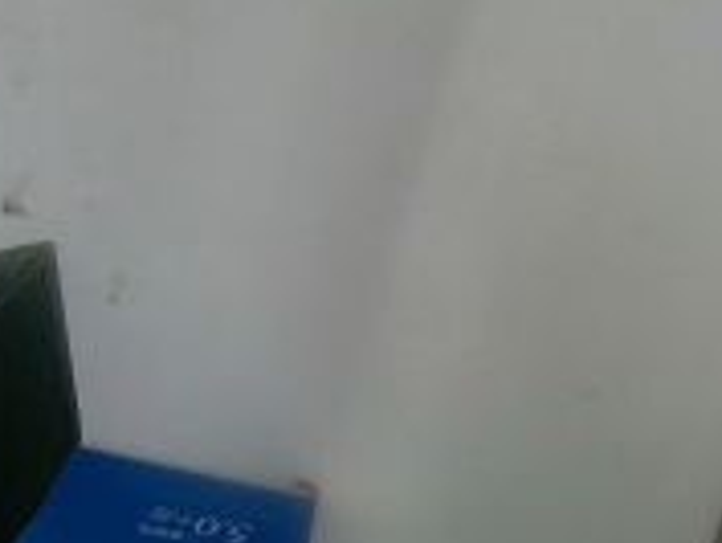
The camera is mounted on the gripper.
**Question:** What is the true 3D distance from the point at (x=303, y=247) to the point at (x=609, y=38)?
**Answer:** approx. 11.5 cm

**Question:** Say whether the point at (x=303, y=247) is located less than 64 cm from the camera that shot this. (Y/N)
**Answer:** Y

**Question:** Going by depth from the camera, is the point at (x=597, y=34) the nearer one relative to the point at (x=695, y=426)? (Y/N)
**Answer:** Y

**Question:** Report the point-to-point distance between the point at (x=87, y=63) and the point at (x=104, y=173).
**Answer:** approx. 3.4 cm

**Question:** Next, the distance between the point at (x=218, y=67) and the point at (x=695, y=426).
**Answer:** approx. 19.7 cm

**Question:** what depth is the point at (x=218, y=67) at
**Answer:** approx. 26.8 cm

